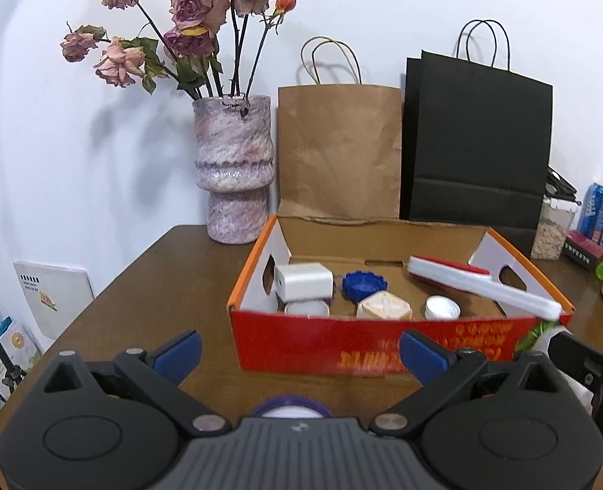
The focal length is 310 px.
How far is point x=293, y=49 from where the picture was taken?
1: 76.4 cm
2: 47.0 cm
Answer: 2
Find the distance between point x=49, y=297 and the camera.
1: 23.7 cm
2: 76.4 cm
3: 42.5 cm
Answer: 2
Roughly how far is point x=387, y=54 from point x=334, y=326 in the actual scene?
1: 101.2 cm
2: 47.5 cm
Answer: 2
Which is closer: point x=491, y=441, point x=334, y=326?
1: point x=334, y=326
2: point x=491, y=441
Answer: 2
